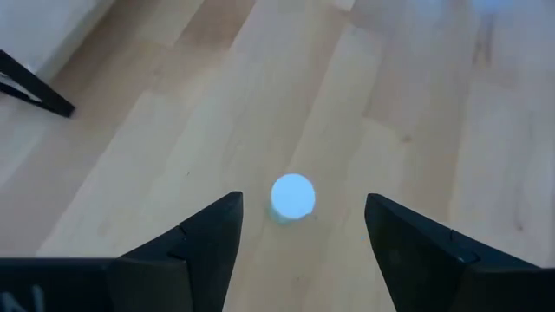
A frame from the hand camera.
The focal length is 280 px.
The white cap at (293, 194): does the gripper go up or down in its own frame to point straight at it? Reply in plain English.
You'd move down.
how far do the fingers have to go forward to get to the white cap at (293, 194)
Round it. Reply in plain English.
The white cap at (293, 194) is 5 cm ahead.
